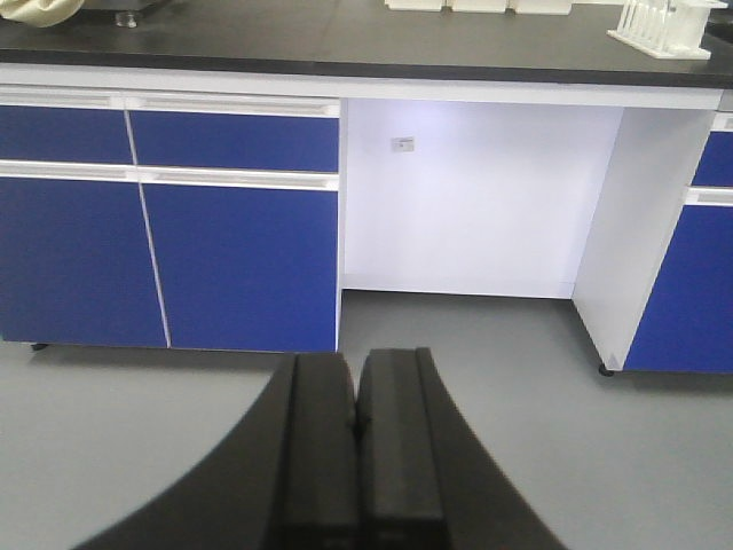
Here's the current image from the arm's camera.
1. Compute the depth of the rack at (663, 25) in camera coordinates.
About 1052 mm.
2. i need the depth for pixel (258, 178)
About 1088 mm.
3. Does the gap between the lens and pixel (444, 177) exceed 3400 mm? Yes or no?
No.
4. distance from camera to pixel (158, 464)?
About 1115 mm.
